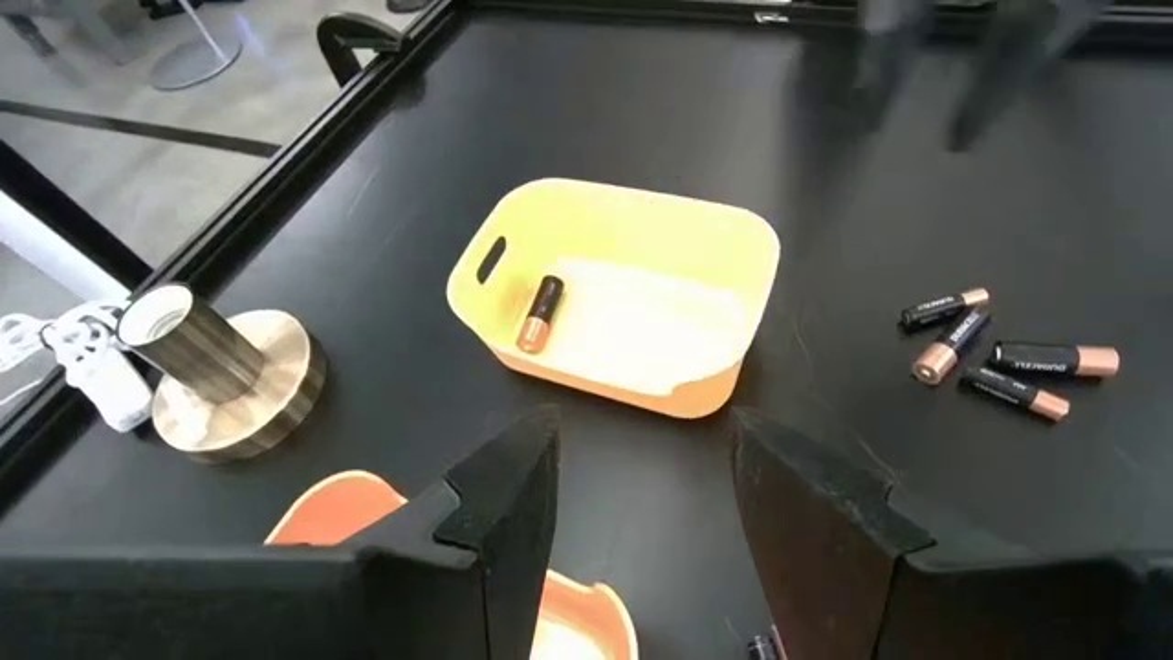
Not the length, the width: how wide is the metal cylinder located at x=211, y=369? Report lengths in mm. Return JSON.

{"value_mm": 42}

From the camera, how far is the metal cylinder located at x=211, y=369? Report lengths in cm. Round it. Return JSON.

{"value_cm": 34}

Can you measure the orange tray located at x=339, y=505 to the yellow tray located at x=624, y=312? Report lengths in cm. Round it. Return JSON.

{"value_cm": 19}

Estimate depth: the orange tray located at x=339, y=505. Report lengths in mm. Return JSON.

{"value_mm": 266}

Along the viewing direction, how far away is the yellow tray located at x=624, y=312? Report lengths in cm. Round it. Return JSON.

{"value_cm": 36}

